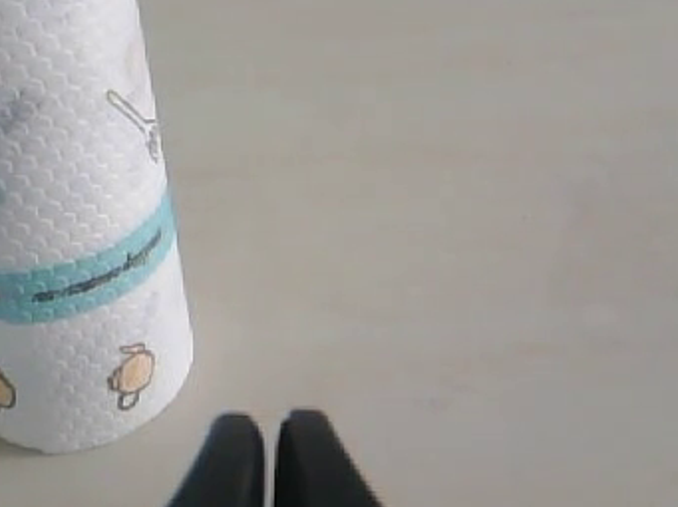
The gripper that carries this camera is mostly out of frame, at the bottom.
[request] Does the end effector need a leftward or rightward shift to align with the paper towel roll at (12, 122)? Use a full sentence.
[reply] Relative to the end effector, the paper towel roll at (12, 122) falls on the left.
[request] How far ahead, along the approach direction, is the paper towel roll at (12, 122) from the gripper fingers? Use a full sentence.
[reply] The axial distance from the jaws to the paper towel roll at (12, 122) is 155 millimetres.
